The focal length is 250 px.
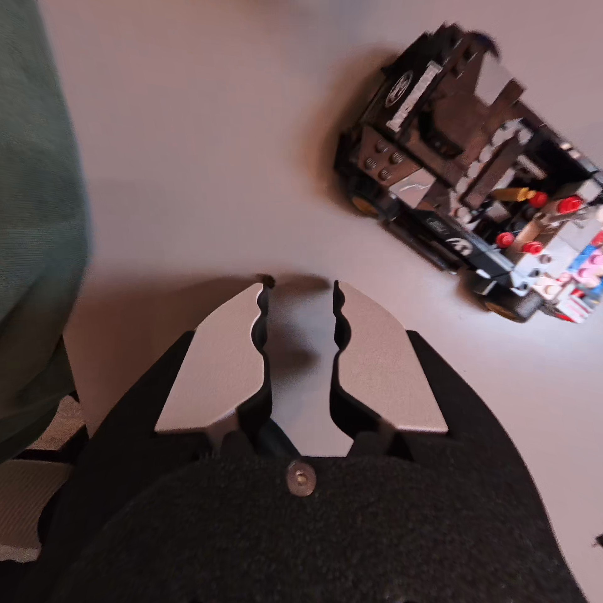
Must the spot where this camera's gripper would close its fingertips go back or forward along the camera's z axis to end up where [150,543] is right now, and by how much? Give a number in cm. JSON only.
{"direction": "back", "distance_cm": 10.3}

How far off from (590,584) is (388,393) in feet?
1.04

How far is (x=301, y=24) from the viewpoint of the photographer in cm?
12.5

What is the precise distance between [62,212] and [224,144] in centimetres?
8.9

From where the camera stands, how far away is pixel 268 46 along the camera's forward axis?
0.415 feet

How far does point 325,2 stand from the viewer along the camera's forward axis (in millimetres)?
123

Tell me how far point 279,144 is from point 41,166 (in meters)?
0.11

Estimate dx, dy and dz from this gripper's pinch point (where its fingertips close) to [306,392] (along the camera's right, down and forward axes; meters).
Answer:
(0.003, 0.067, 0.021)

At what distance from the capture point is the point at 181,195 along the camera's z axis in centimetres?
14.0

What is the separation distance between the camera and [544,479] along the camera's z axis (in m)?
0.18

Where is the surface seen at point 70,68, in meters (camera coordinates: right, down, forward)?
(-0.116, -0.117, 0.127)

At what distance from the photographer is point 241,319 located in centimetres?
9.9

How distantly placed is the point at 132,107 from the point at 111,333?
0.412 feet

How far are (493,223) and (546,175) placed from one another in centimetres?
2.9

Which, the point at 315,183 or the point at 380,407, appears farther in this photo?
the point at 315,183

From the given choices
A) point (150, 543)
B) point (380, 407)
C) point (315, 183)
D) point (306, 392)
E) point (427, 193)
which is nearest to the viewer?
point (150, 543)

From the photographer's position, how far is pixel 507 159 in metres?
0.11

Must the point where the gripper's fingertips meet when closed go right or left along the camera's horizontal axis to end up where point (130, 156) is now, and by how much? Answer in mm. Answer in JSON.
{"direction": "left", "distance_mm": 92}

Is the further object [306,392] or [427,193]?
[306,392]

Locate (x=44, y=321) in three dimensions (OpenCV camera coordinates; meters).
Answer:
(-0.142, 0.011, 0.139)

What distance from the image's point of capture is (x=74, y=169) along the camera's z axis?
13.3 cm

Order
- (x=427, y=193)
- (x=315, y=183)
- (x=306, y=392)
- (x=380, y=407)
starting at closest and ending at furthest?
(x=380, y=407) → (x=427, y=193) → (x=315, y=183) → (x=306, y=392)

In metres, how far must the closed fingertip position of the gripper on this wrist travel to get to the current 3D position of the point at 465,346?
0.11

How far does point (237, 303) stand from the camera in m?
0.11

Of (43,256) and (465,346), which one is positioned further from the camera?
(465,346)

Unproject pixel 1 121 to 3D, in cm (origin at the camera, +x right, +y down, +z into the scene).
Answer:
(-12.5, -7.5, 10.6)

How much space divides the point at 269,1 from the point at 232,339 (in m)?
0.16
